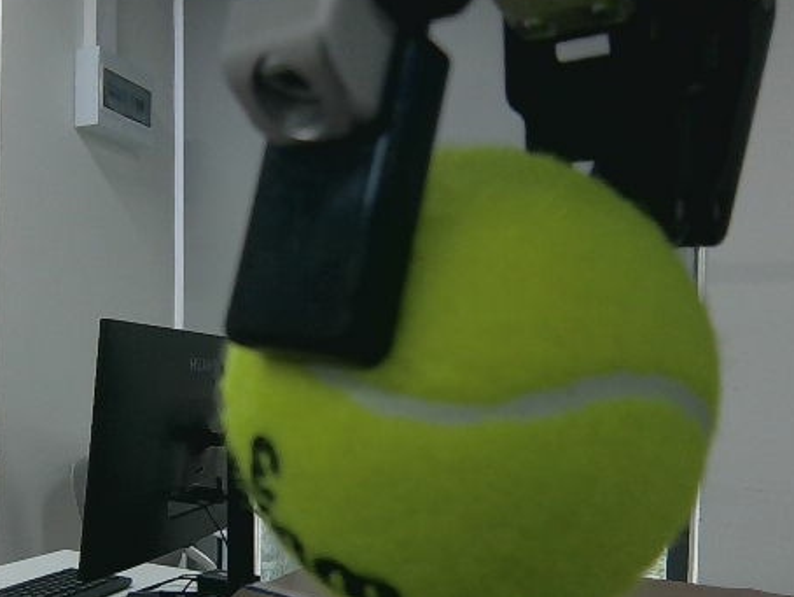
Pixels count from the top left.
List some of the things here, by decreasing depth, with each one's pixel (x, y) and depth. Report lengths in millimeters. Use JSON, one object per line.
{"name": "white electrical box", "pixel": [114, 98], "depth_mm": 2501}
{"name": "black computer monitor", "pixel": [161, 482], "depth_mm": 1109}

